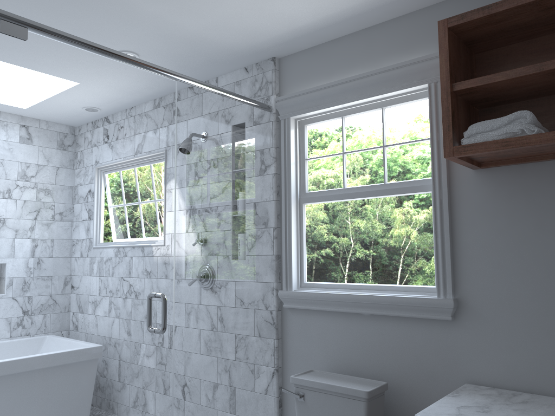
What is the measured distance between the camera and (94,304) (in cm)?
544

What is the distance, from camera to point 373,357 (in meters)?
2.42

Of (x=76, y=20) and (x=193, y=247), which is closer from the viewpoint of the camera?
(x=76, y=20)

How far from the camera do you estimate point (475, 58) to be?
2186mm

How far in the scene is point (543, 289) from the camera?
196 cm

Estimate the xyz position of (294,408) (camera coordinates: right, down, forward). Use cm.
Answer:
(9, 113, 271)

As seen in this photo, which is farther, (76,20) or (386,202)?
(386,202)

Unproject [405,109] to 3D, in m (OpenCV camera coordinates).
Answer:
(4.14, -3.18, 15.52)

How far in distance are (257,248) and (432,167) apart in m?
3.74

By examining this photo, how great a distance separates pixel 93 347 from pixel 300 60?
3597 mm

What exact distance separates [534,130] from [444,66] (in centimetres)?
44

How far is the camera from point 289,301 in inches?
108

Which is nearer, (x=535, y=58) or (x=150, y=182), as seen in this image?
(x=535, y=58)

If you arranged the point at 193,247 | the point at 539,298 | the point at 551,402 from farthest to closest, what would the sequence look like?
1. the point at 193,247
2. the point at 539,298
3. the point at 551,402

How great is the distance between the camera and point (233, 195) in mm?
6117

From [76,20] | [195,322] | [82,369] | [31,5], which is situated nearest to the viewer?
[31,5]

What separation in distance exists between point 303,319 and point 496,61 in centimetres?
163

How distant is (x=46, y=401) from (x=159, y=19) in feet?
11.8

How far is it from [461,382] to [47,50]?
5.67 m

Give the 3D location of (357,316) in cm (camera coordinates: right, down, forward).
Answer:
(42, 56, 250)

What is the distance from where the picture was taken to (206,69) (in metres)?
3.13

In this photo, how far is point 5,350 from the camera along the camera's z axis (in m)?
4.90

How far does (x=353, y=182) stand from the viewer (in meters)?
15.4
